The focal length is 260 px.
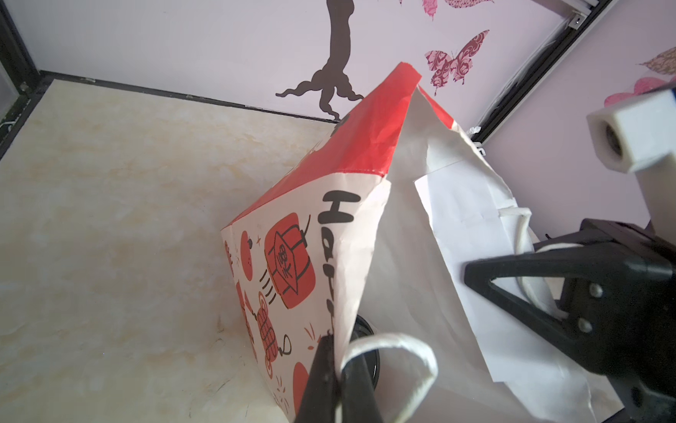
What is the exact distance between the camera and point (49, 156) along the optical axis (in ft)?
1.236

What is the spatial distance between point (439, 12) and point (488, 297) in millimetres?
685

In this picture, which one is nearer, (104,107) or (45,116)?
(45,116)

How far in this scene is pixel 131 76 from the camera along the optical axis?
523 mm

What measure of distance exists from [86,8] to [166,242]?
419 mm

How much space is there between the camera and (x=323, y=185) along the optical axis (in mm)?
112

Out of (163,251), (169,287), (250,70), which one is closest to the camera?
(169,287)

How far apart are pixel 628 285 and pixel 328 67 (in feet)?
2.135

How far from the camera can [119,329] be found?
0.299m

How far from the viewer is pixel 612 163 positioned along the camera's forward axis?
0.150 metres

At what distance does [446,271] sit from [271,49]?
577mm

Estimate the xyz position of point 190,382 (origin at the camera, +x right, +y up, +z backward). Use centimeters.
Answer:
(-16.9, -18.2, -29.6)

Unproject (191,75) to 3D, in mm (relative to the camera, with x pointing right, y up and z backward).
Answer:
(-324, 280, -557)

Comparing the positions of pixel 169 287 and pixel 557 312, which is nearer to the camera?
pixel 557 312

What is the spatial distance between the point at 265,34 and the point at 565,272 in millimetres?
621

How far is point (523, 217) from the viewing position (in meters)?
0.173

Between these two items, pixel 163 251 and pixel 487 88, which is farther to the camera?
pixel 487 88

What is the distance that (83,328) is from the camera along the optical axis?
11.32 inches

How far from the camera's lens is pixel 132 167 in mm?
415

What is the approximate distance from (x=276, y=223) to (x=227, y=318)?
256 millimetres

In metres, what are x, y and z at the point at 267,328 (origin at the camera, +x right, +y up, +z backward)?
(-0.044, -0.069, -0.164)

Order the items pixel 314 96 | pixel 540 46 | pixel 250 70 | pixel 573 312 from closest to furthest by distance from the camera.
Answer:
pixel 573 312
pixel 250 70
pixel 314 96
pixel 540 46

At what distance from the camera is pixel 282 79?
2.045ft
